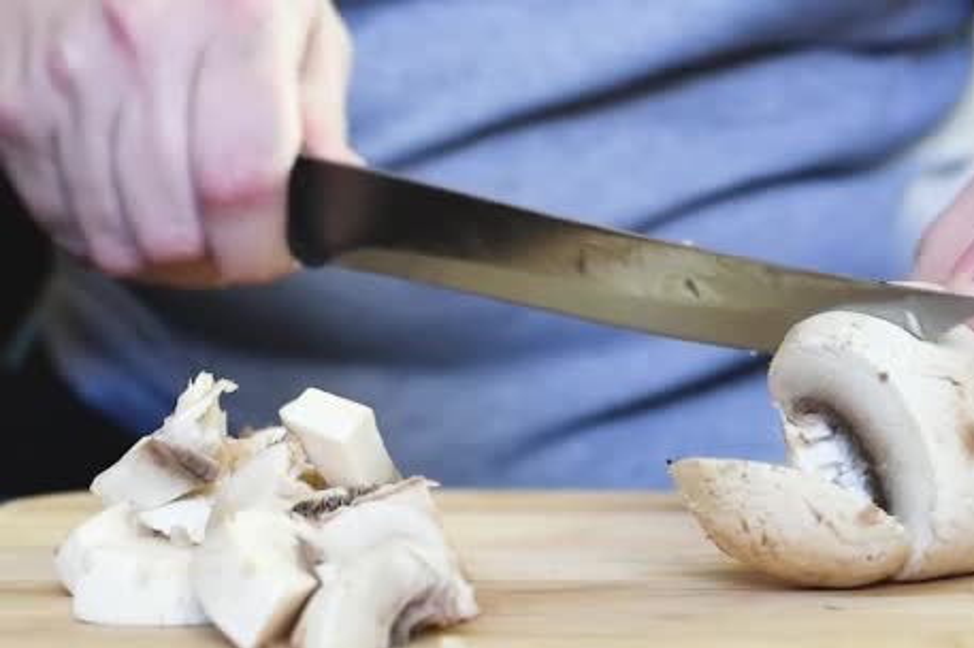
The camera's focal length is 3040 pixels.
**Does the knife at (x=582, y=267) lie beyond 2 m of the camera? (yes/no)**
No

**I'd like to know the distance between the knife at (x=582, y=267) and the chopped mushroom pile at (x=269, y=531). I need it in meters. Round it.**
roughly 0.13 m

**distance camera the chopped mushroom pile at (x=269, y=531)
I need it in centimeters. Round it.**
I'd estimate 60 cm.

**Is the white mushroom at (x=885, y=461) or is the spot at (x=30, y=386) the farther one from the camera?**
The farther one is the spot at (x=30, y=386).

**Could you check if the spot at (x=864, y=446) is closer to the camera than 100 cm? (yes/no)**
Yes

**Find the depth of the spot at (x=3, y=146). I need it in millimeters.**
Around 767 mm.

